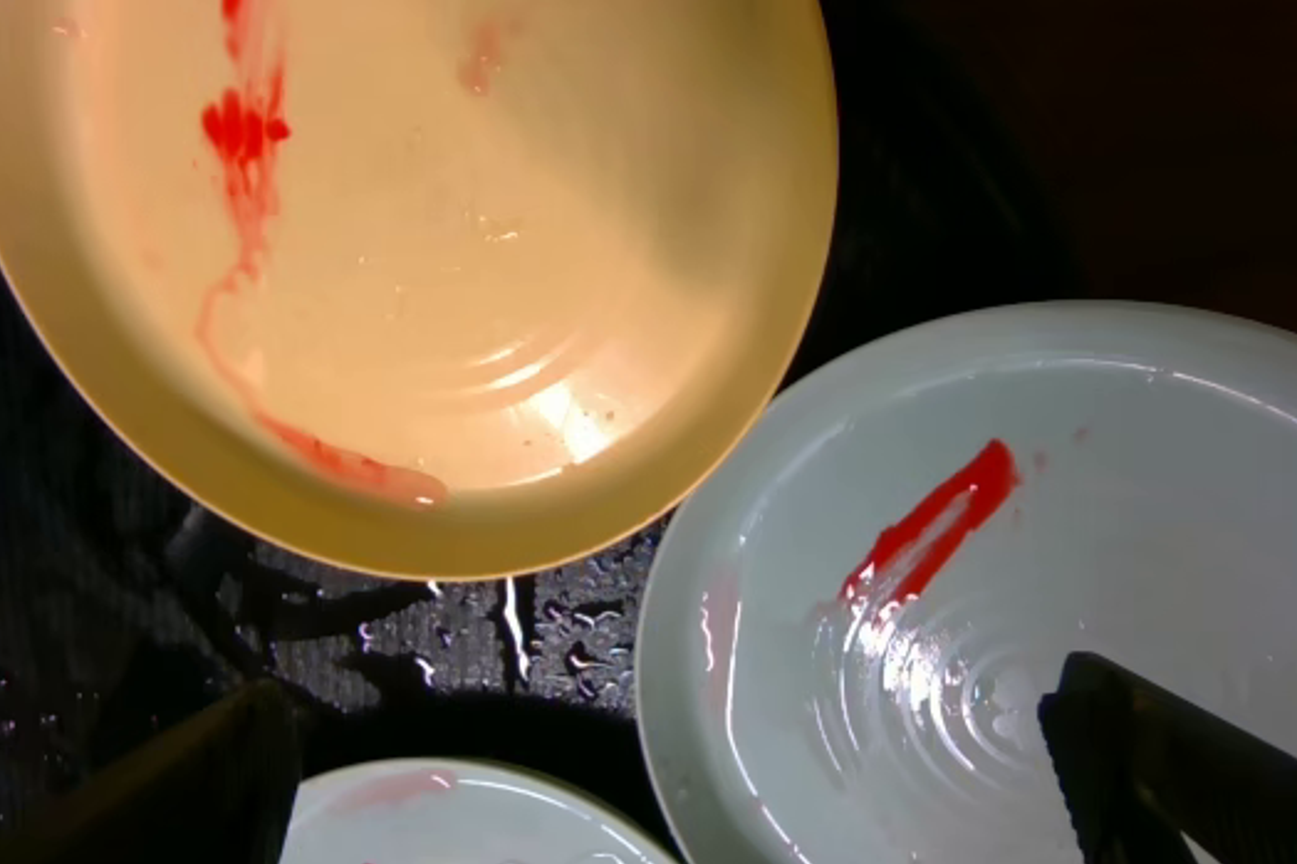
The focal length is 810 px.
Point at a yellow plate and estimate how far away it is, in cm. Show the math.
Position in the image: (402, 233)
Edge pixels: (11, 288), (818, 288)
Span in pixels = 818 − 11 = 807 px
Physical span ≈ 17.9 cm
Distance from the camera = focal length × physical span ÷ span in pixels = 810 × 17.9 ÷ 807 = 18.0 cm
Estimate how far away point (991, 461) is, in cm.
17.3
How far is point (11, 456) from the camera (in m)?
0.221
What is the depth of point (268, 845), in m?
0.088
